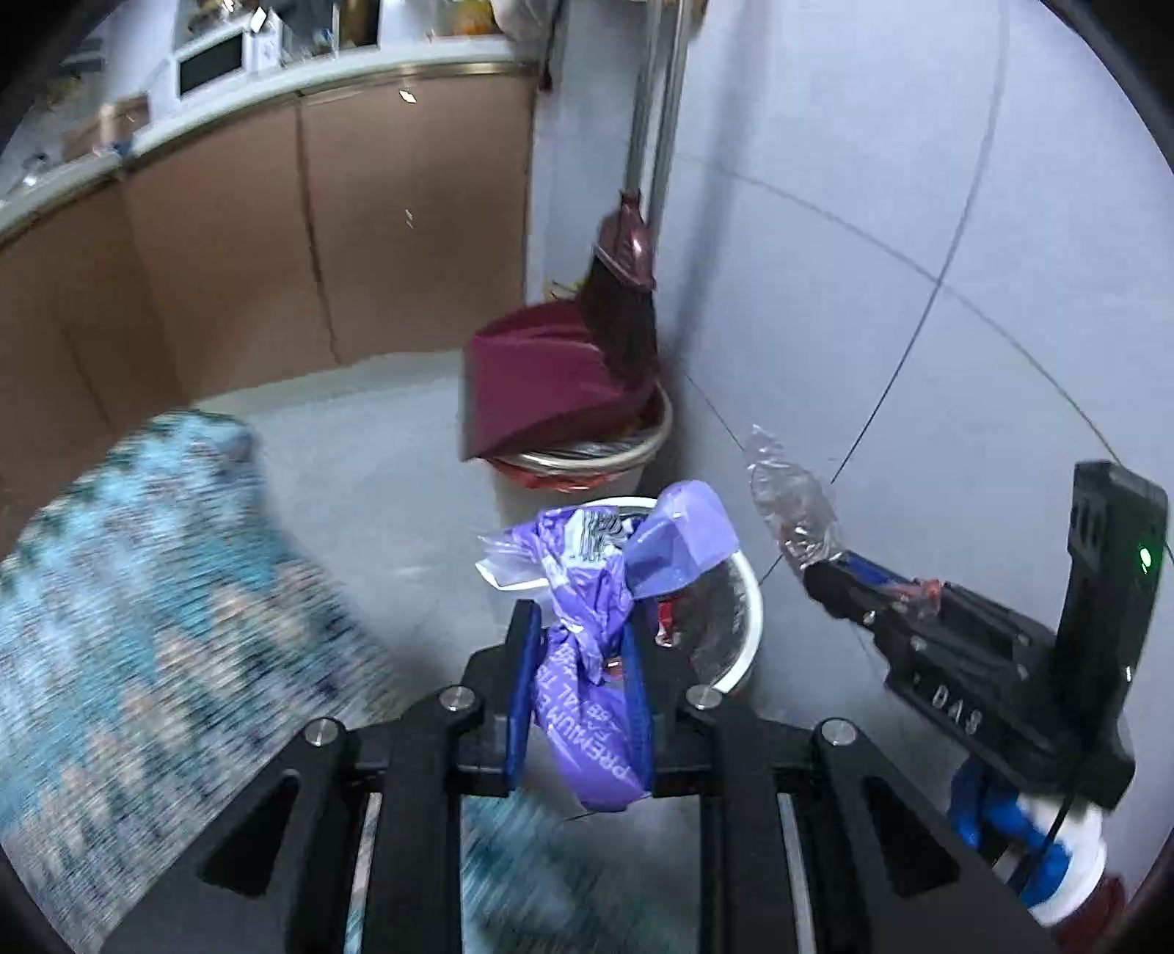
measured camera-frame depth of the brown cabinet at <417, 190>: 69.2 cm
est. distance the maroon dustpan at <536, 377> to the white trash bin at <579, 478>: 15.8 cm
